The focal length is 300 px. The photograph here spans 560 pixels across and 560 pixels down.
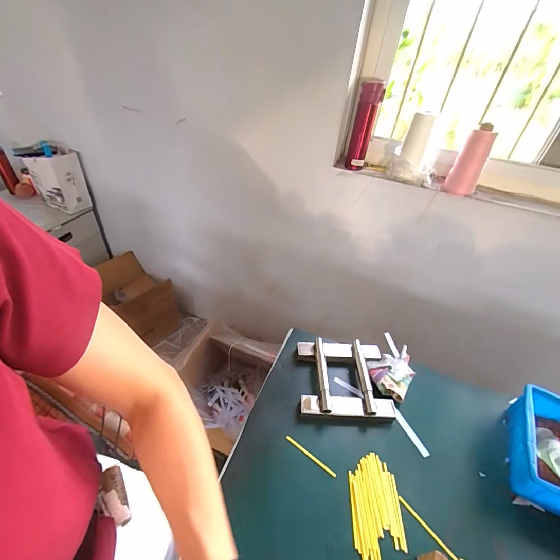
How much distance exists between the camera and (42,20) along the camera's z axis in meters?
1.026

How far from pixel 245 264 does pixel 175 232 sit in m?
0.346

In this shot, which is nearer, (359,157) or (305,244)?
(359,157)

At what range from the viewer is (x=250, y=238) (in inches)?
48.65

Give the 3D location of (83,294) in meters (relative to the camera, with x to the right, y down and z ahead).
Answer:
(-0.155, 0.012, 0.233)

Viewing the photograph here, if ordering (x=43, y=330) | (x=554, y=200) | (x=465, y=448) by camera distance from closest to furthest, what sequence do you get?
(x=43, y=330) → (x=465, y=448) → (x=554, y=200)

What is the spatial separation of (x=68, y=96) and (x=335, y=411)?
1427mm

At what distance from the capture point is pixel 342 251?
1133 millimetres

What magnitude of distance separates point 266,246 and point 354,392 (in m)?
0.716

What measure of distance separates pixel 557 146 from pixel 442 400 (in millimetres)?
703

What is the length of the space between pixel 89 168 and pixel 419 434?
1.514 metres

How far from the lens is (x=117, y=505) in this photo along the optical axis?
32.3 centimetres

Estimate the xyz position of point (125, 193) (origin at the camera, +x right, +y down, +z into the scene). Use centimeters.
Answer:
(-67.5, -37.6, 131.1)

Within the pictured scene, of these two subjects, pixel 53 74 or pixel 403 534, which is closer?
pixel 403 534

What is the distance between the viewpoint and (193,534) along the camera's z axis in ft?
0.821

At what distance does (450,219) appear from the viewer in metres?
0.901

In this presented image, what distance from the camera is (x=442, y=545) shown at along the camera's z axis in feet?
1.588

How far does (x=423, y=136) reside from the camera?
830 mm

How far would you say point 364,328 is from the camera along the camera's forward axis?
48.53 inches

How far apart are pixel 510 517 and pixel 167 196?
4.452ft

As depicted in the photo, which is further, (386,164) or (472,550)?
(386,164)

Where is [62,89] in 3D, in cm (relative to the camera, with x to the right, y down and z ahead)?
(-82.2, -71.8, 113.3)

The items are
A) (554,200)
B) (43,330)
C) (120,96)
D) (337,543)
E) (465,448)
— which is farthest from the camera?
(120,96)
